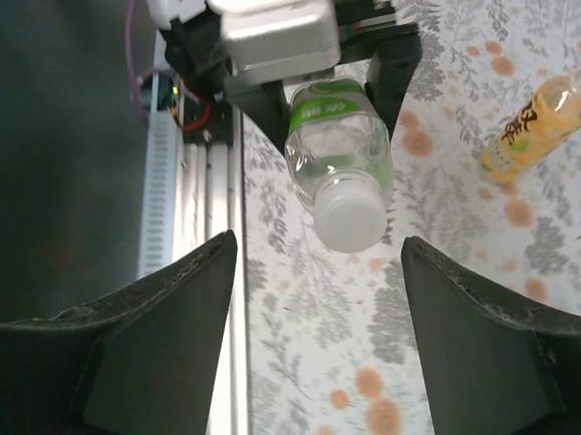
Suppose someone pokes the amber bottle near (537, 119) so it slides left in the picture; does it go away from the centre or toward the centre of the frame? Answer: Toward the centre.
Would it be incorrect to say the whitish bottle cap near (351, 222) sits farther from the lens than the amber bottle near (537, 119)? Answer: Yes.
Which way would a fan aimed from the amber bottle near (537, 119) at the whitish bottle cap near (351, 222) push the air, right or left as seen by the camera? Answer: Left.
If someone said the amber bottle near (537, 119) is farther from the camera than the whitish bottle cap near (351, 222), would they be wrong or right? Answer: Right.
